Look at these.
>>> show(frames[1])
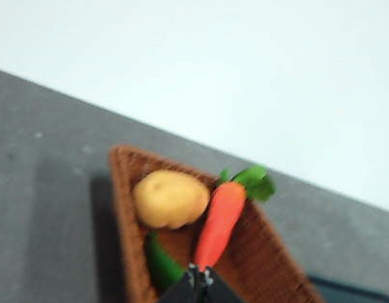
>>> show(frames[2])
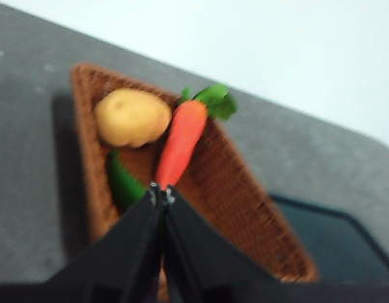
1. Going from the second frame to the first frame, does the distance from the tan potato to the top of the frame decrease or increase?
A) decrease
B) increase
B
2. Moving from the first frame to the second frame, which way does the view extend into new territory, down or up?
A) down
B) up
A
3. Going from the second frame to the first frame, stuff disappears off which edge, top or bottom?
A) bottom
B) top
A
